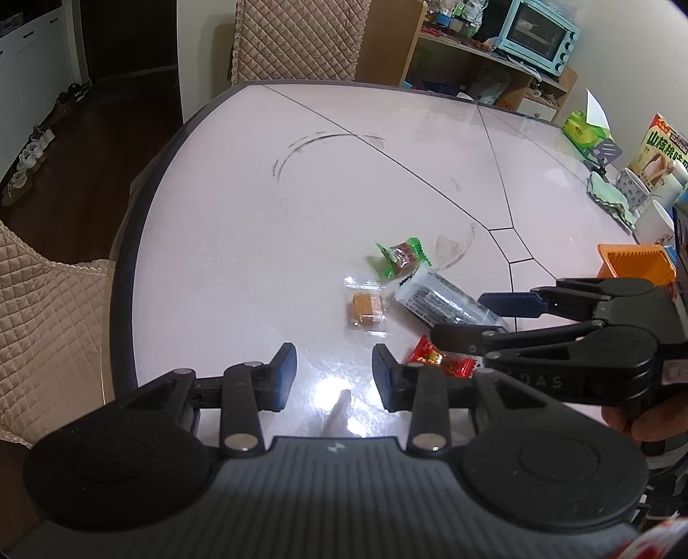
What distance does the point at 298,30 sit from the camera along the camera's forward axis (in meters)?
0.82

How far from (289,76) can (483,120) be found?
0.72 m

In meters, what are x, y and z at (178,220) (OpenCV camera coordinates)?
(-0.138, -0.045, 0.256)

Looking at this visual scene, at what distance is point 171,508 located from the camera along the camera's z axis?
0.04 m

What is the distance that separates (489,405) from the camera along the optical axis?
7.0 centimetres

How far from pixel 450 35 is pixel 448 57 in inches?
16.14

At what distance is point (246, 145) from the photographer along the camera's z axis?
33.2cm

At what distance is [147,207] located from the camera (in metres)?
0.26

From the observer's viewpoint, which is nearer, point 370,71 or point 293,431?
point 293,431

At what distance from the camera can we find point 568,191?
0.44 meters

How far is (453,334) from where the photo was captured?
18.6 centimetres

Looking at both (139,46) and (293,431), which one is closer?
(293,431)

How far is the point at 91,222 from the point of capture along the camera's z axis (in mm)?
1105

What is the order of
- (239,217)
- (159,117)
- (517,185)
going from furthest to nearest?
(159,117)
(517,185)
(239,217)

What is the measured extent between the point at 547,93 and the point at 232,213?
5.183 feet

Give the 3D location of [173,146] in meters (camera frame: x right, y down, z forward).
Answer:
(-0.185, -0.143, 0.314)

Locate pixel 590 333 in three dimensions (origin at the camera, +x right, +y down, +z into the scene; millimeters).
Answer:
(127, 30, 120)

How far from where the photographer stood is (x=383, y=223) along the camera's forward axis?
29.5cm

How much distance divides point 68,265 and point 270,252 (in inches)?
24.28

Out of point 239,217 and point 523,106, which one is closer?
point 239,217

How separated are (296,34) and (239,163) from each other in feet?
2.75

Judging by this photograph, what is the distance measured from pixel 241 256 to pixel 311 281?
5.9cm

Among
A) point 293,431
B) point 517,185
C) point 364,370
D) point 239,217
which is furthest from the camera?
point 517,185
